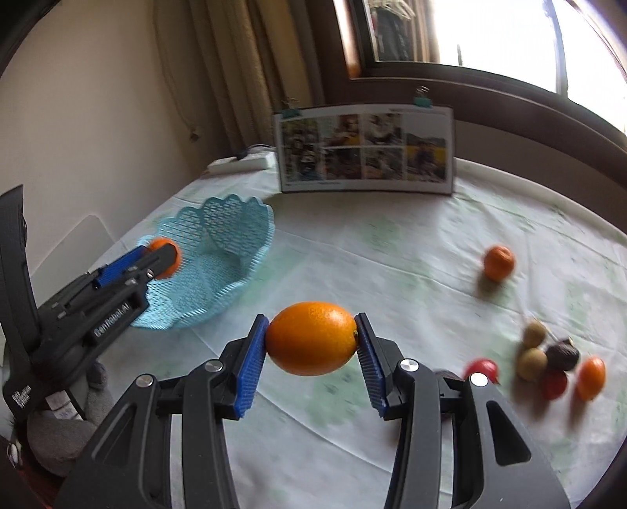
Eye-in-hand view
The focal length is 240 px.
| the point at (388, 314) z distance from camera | 20.6 centimeters |
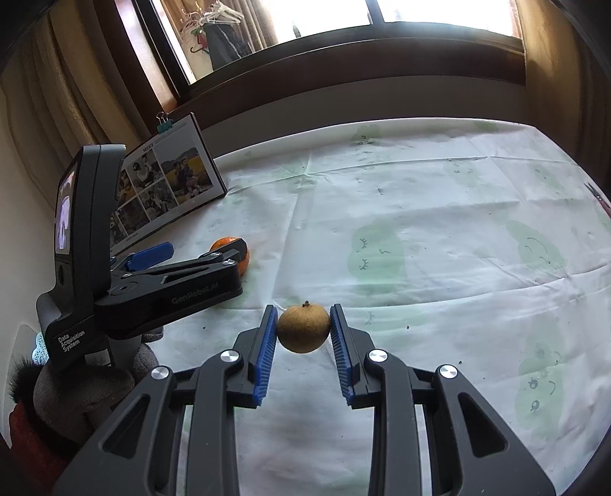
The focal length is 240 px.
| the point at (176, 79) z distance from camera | 59.3 centimeters |
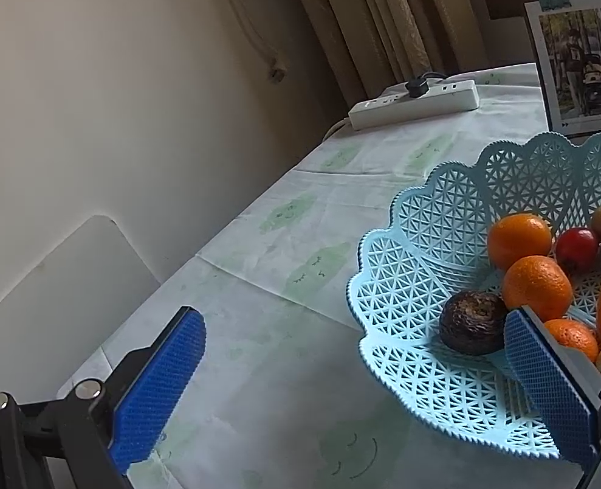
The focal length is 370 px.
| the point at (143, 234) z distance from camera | 66.8 centimeters |
